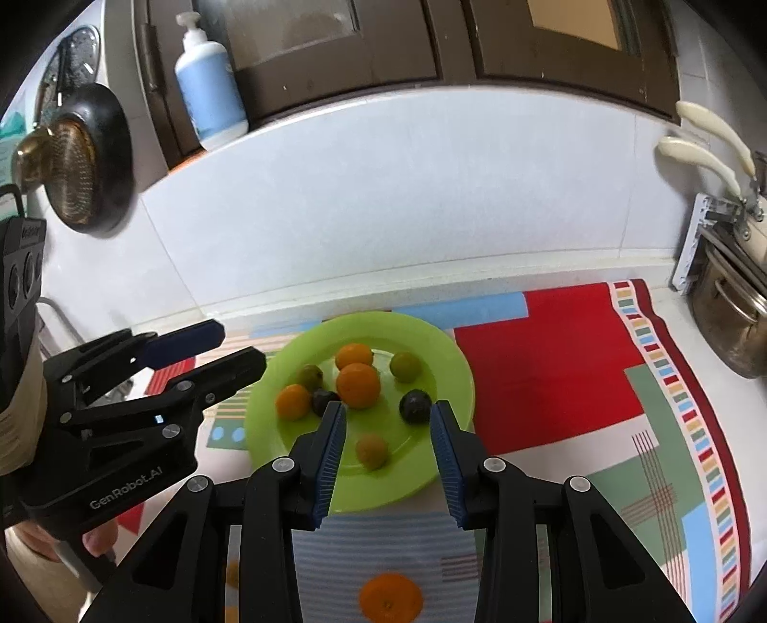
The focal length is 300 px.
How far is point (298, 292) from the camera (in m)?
0.343
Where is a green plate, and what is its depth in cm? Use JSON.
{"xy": [446, 377], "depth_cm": 25.9}
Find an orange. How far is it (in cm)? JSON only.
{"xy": [358, 384], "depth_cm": 24.7}
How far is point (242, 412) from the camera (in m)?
0.286
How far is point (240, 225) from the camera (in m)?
0.281
